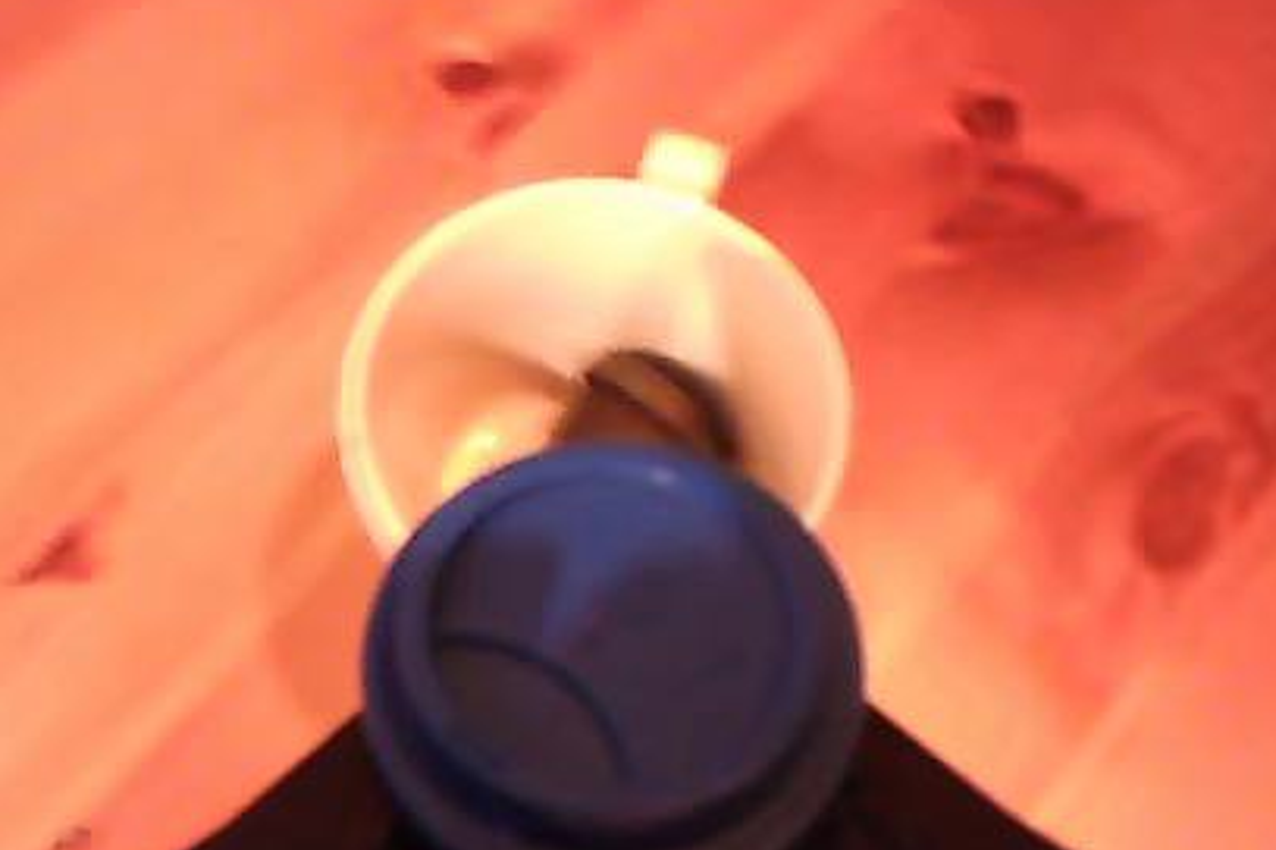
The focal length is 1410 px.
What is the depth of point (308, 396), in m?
0.314
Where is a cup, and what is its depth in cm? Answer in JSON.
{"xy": [474, 337], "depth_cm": 27.3}
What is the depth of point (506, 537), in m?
0.106
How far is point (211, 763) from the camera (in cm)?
28.2
